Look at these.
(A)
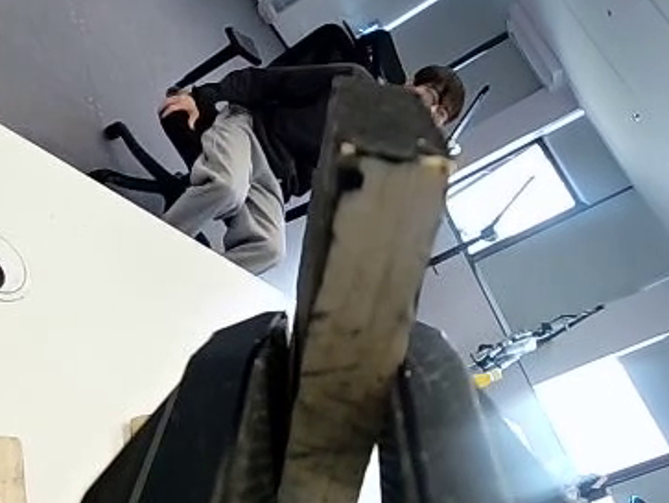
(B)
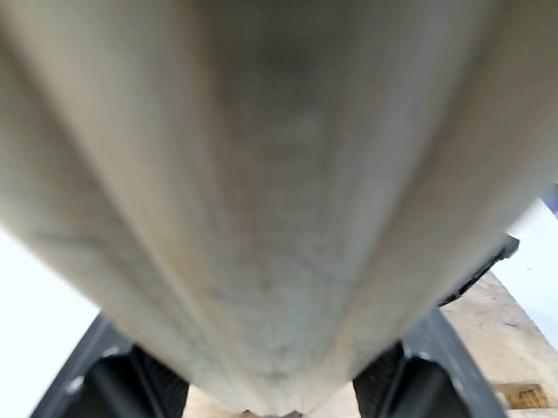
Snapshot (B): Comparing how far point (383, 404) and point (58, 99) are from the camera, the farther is point (383, 404).
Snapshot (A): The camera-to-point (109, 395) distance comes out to 0.412m.
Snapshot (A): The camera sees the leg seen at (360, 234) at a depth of 0.064m.
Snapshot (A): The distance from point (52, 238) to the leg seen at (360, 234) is 0.436m.
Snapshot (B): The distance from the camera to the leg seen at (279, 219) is 0.041m.
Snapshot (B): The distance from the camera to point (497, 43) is 0.033m.
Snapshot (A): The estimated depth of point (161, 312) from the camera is 0.529m.
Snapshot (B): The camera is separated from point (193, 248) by 0.045m.
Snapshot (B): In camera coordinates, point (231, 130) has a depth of 0.035m.
